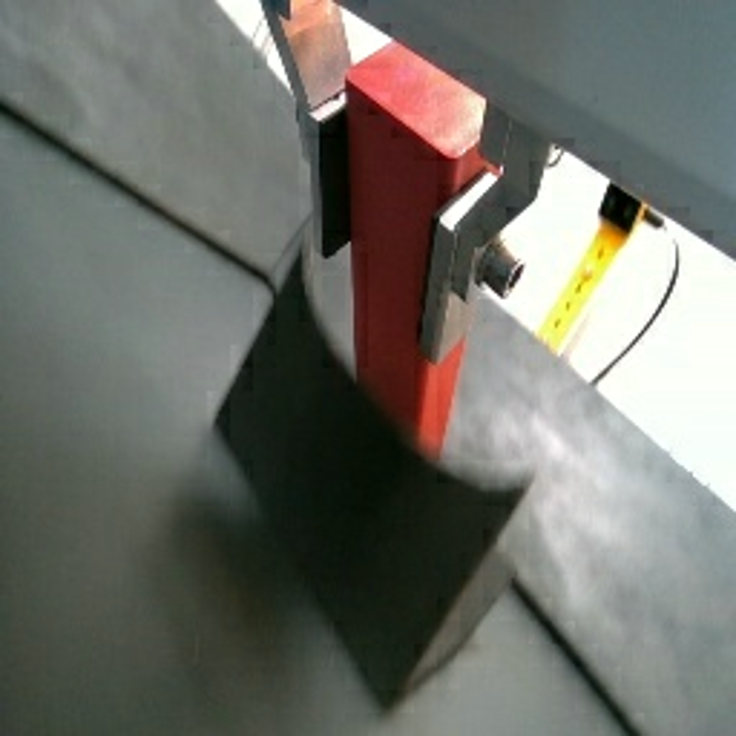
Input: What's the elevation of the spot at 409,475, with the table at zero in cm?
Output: Approx. 5.0 cm
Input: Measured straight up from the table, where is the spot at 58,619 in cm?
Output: Approx. 0.0 cm
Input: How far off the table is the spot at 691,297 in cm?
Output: Approx. 28.0 cm
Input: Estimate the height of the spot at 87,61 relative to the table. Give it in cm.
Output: Approx. 5.3 cm
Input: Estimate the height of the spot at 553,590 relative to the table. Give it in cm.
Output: Approx. 1.8 cm
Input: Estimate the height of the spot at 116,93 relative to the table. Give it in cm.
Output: Approx. 4.9 cm
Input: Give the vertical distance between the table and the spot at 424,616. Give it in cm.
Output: Approx. 2.7 cm
